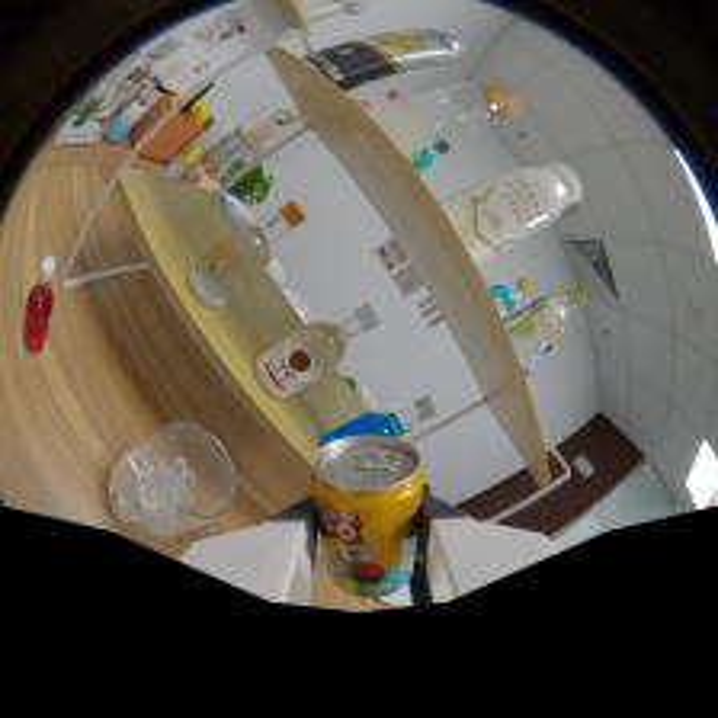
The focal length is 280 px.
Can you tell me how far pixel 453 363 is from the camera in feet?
6.986

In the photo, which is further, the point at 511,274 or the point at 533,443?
the point at 511,274

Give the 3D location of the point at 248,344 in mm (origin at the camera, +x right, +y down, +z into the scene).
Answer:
(-90, -13, 215)

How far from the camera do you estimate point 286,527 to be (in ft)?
0.289

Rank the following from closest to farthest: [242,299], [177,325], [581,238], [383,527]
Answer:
[383,527] < [242,299] < [177,325] < [581,238]

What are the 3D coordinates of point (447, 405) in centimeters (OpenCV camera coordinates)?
(73.9, 37.5, 225.7)

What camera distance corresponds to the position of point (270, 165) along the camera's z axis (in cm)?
151.2

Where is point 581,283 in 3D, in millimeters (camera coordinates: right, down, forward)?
(1916, -667, 1758)

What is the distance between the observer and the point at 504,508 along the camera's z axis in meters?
2.298

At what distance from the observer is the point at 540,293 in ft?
6.235

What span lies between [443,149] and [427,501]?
330mm

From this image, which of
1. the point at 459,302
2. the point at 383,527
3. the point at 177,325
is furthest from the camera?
the point at 177,325

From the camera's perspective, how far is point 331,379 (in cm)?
34.7

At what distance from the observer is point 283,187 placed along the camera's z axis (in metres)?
1.694

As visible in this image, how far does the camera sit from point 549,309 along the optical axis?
176mm

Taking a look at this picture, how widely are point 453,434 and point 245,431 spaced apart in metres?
2.294

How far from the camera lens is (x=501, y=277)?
73.95 inches

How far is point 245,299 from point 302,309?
41.1cm

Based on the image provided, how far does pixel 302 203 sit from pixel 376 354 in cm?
125.3

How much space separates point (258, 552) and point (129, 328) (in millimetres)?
332

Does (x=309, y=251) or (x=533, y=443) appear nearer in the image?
(x=533, y=443)

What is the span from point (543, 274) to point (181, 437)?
96.93 inches
